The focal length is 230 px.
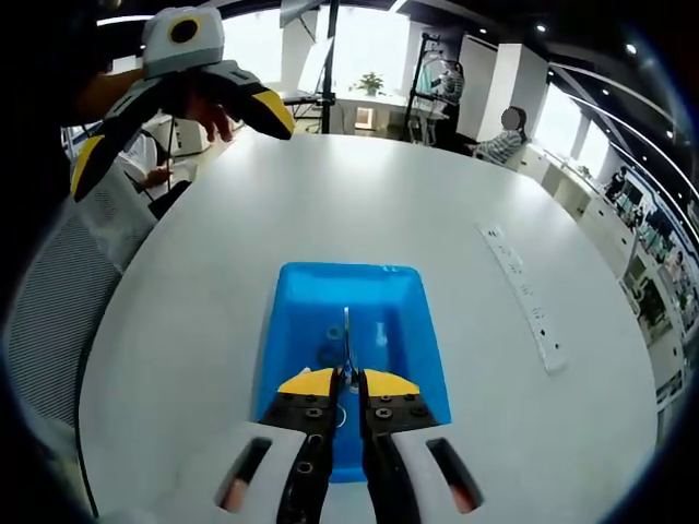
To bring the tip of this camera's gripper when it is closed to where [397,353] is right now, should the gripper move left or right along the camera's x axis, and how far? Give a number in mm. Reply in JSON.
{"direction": "right", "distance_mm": 38}

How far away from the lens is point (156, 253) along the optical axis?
0.818 feet

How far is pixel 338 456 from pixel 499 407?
15.9 centimetres

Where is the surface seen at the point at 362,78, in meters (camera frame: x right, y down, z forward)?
(0.142, -2.395, 2.206)

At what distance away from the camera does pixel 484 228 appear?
364mm

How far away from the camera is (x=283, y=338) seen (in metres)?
0.180

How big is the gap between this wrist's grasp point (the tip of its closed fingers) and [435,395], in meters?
0.062

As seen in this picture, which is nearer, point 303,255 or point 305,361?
point 305,361

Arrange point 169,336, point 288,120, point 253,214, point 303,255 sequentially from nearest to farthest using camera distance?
point 288,120
point 169,336
point 303,255
point 253,214

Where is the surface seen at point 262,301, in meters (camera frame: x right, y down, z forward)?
(-0.091, 0.036, 0.224)

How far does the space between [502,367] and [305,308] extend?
220 mm

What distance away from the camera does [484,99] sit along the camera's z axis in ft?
8.804

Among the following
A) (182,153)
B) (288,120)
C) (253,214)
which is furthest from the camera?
(182,153)

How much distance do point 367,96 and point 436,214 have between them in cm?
244.3

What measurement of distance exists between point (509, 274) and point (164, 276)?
484 mm

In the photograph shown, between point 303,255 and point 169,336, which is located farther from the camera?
point 303,255

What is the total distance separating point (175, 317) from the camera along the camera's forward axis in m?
0.193

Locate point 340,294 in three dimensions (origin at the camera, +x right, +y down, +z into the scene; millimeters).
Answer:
(-10, 26, 217)

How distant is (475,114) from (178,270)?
4.444 metres

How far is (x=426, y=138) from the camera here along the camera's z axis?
193.0 cm

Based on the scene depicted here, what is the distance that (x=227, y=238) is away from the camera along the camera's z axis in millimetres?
283

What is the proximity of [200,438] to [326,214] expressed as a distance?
1.058 ft

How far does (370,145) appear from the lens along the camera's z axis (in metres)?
0.601

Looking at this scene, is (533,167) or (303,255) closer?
(303,255)

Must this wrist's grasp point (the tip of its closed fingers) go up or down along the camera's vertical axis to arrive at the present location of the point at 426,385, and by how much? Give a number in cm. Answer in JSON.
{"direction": "down", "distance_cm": 2.7}

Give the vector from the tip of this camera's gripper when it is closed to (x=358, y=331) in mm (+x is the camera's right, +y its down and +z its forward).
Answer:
(3, -1, 85)

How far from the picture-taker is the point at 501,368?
0.190 m
